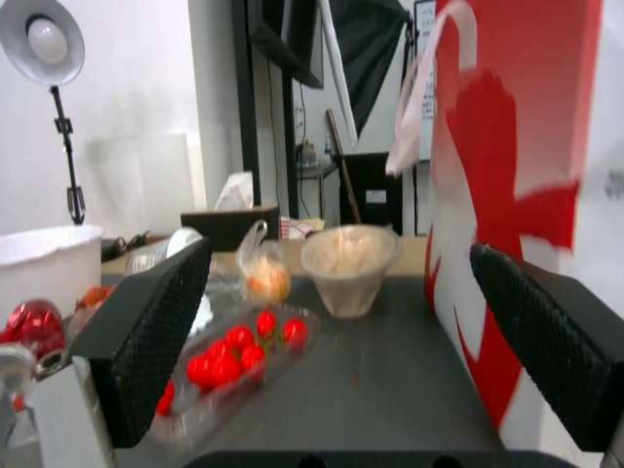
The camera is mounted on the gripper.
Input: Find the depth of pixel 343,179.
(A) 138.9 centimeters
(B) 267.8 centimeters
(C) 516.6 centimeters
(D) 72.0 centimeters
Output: B
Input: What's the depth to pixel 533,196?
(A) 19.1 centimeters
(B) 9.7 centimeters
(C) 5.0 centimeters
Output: A
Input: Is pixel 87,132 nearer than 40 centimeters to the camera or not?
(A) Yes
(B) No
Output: B
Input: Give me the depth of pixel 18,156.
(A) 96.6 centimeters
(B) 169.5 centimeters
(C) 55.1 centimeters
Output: A
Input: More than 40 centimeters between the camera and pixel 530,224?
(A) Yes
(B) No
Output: B
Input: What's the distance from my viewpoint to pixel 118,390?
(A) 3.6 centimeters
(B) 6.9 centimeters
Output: B
